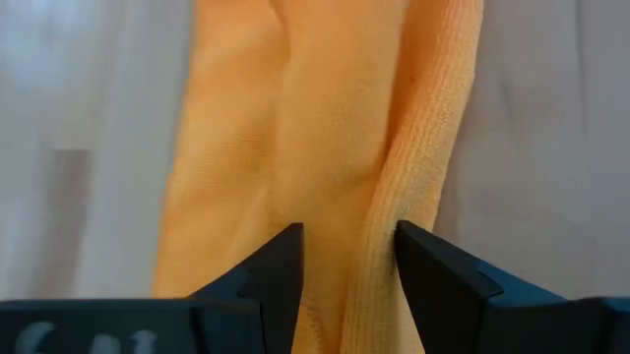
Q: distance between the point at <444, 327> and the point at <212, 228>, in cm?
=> 10
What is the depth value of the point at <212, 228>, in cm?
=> 13
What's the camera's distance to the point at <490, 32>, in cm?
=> 13
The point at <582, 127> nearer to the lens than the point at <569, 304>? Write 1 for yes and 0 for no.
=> 0
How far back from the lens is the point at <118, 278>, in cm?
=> 15
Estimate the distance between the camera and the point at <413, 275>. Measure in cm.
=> 9
